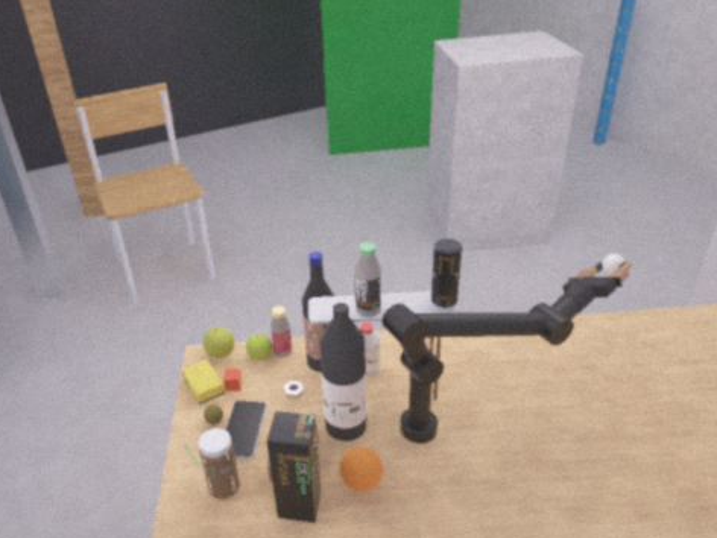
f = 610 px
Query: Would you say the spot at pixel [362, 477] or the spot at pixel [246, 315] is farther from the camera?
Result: spot at pixel [246, 315]
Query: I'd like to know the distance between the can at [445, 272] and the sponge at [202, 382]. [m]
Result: 0.6
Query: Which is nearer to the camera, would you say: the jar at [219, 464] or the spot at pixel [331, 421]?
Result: jar at [219, 464]
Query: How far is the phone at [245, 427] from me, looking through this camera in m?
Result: 1.3
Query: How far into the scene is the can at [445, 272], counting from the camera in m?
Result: 1.2
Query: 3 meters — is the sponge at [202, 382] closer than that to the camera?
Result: Yes
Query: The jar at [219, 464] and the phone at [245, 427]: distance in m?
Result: 0.2
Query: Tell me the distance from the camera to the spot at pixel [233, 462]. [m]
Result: 1.1
